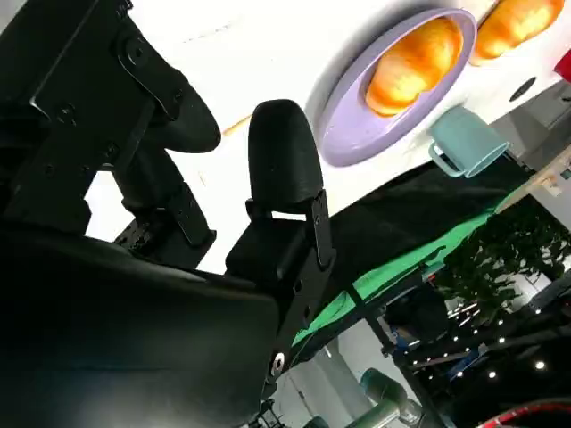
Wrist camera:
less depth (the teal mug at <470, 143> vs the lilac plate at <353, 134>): lilac plate
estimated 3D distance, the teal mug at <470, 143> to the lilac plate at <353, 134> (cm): 22
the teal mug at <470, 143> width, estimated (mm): 111
